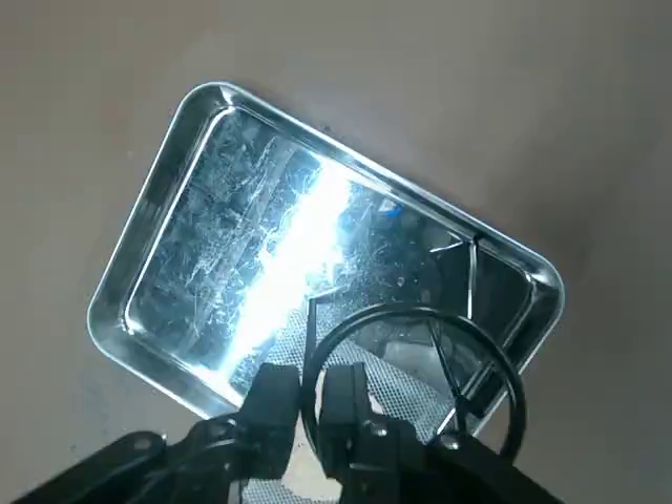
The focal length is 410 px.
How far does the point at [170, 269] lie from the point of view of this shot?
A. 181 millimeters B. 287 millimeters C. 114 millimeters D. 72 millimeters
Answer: B
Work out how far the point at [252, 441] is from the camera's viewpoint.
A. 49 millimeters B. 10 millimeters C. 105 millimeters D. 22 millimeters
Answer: C
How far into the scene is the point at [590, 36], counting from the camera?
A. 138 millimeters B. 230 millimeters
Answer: B
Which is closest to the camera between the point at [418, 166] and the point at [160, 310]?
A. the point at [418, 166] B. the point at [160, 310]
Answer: A
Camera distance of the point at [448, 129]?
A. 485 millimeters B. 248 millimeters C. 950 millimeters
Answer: B
